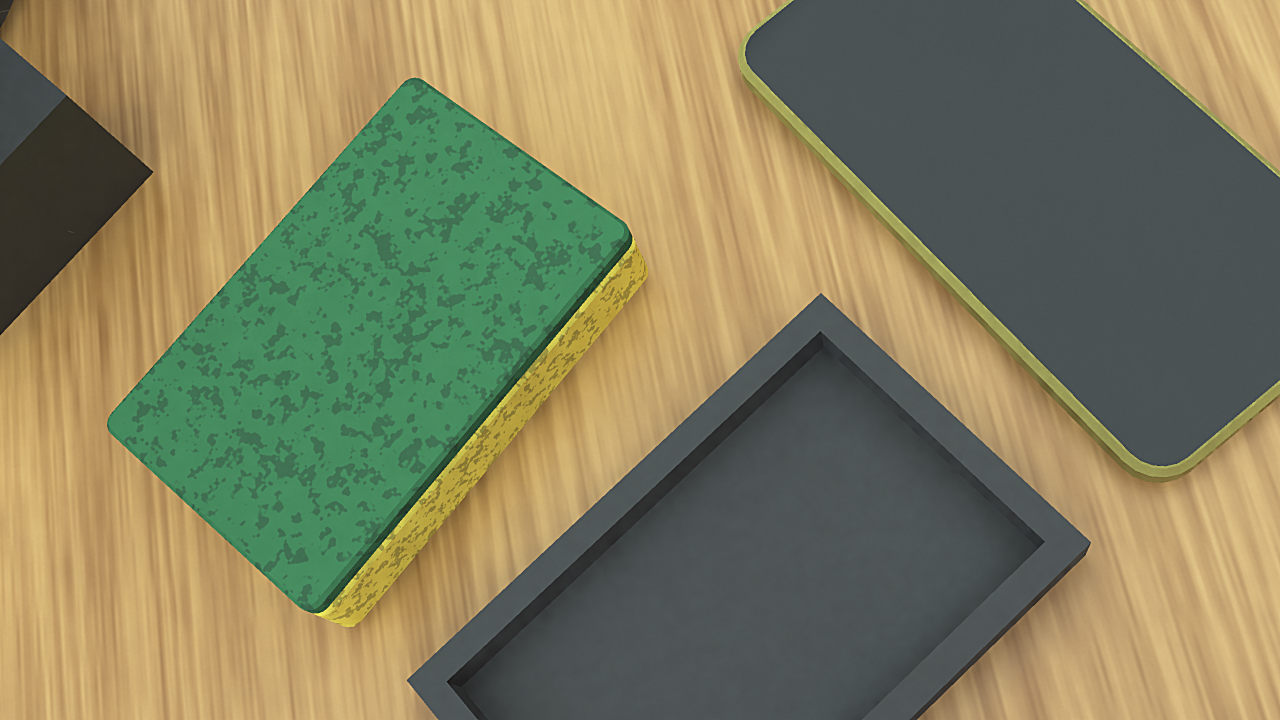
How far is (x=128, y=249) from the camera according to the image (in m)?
0.39

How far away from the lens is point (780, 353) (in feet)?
1.10

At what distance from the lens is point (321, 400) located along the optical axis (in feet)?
1.11

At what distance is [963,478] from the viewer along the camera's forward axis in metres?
0.33

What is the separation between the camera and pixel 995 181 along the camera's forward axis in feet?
1.13

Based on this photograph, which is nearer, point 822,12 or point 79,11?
point 822,12

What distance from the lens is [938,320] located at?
34.4 cm

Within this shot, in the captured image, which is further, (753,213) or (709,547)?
(753,213)

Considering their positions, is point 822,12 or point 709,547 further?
point 822,12

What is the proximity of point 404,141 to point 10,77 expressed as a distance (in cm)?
10.1

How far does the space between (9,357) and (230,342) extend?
82 millimetres

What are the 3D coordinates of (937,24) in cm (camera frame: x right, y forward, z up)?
(7.2, 35.9, 8.2)

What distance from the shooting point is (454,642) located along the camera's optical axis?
32.7cm

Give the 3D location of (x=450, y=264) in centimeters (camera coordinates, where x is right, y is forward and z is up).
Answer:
(-4.4, 34.3, 2.2)

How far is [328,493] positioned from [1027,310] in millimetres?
162

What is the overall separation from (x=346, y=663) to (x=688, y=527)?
0.09 meters

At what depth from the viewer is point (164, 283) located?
38.8 centimetres
